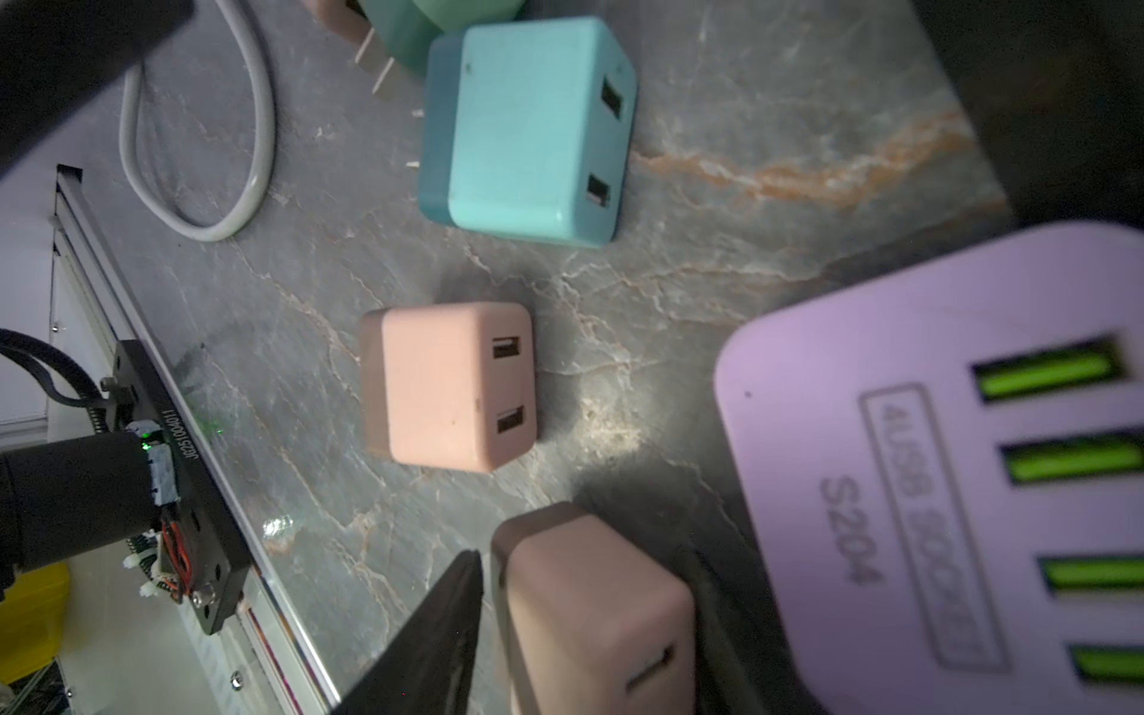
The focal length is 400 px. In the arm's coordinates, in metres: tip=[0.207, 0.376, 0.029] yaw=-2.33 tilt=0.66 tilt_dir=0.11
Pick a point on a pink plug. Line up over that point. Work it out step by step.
Pink plug: pixel (594, 612)
Going straight down, the gripper lands at: (572, 574)
Gap right in the image: about 0.016 m
Gap up in the image: about 0.009 m (as if seen from straight overhead; perspective puts the point's pixel below the landing spot)
Image right, in the arm's axes = (cos(yaw), sin(yaw)) = (cos(-2.33), sin(-2.33)) = (-0.688, -0.725)
Image up, in the arm's axes = (-sin(yaw), cos(yaw)) = (0.725, -0.688)
Move = gap right * image right + gap up * image up = 0.016 * (-0.688, -0.725) + 0.009 * (0.725, -0.688) = (-0.004, -0.018) m
New position = tip + move = (0.207, 0.376) + (-0.004, -0.018) = (0.203, 0.358) m
Length of the move = sqrt((-0.004)^2 + (-0.018)^2) = 0.018 m
Lined up before the move (within 0.02 m)? 0.018 < 0.02, so yes
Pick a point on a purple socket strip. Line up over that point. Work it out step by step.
Purple socket strip: pixel (928, 434)
Going straight down, the gripper lands at: (572, 574)
Gap right in the image: about 0.059 m
Gap up in the image: about 0.042 m
Image right, in the arm's axes = (cos(yaw), sin(yaw)) = (cos(-2.33), sin(-2.33)) = (-0.688, -0.725)
Image up, in the arm's axes = (-sin(yaw), cos(yaw)) = (0.725, -0.688)
Move = gap right * image right + gap up * image up = 0.059 * (-0.688, -0.725) + 0.042 * (0.725, -0.688) = (-0.010, -0.072) m
New position = tip + move = (0.207, 0.376) + (-0.010, -0.072) = (0.197, 0.304) m
Length of the move = sqrt((-0.010)^2 + (-0.072)^2) = 0.073 m
Lined up before the move (within 0.02 m)? 0.073 >= 0.02, so no
